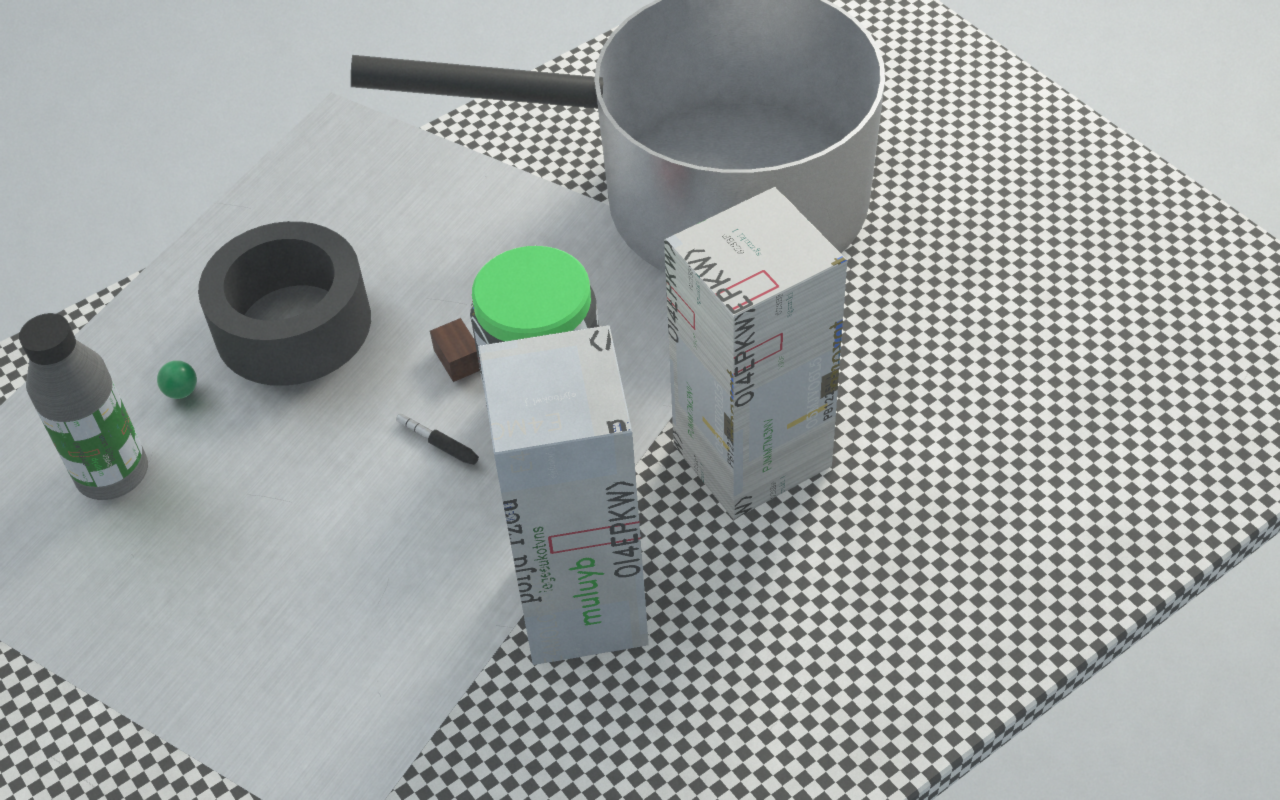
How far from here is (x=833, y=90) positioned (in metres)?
1.26

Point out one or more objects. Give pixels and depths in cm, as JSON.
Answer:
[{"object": "pot", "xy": [706, 111], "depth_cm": 130.9}, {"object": "box", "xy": [754, 349], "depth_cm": 95.5}]

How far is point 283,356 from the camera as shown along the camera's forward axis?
1136mm

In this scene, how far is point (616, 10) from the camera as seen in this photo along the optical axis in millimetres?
2439

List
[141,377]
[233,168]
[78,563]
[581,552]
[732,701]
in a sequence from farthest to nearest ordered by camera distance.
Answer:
[233,168] > [141,377] > [78,563] > [732,701] > [581,552]

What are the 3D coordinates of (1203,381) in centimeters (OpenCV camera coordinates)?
(37.5, -1.2, 112.8)

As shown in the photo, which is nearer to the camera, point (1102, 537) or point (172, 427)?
point (1102, 537)

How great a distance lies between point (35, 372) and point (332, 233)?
0.791 ft

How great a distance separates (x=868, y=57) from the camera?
1.19 meters

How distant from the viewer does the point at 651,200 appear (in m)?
1.16

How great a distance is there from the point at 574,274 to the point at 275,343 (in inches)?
8.77

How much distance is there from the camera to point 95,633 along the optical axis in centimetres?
104.1

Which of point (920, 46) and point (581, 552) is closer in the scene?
point (581, 552)

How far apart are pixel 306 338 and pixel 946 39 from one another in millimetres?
577

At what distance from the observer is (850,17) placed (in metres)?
1.20

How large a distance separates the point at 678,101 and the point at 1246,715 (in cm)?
89.0

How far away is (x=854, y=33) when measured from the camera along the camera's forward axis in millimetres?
1203

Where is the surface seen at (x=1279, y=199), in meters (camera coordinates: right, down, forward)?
(0.810, -0.254, 2.145)
